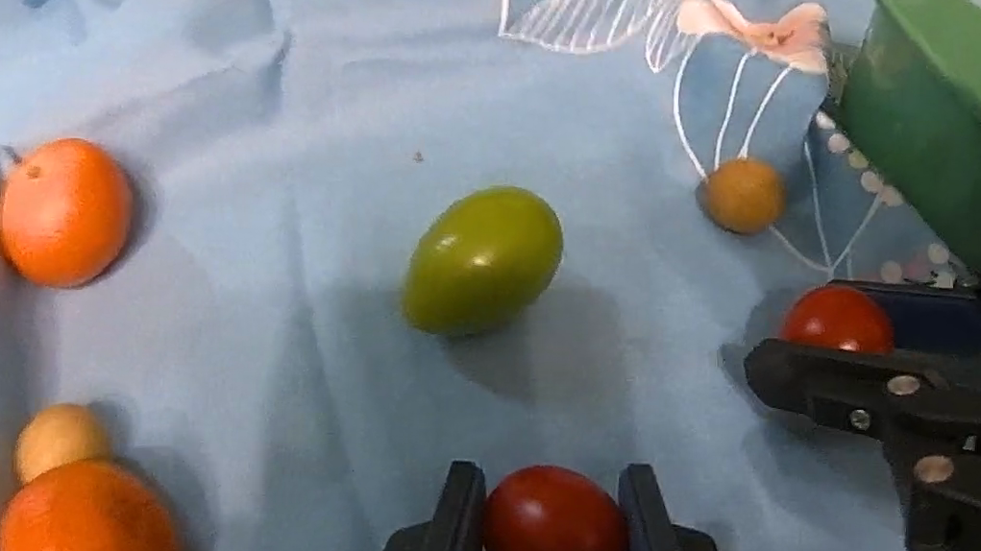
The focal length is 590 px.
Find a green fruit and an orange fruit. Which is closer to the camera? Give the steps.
Green fruit: pixel (490, 254), depth ~ 13.8 cm
Orange fruit: pixel (85, 539), depth ~ 7.7 cm
Compare the depths: 7.7 < 13.8
Closer to the camera: orange fruit
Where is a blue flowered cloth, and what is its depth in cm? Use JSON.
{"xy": [319, 15], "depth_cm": 17.6}
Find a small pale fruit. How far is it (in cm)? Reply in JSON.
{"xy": [63, 432], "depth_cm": 9.7}
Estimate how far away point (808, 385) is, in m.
0.128
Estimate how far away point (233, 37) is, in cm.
16.5
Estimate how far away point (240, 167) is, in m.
0.170
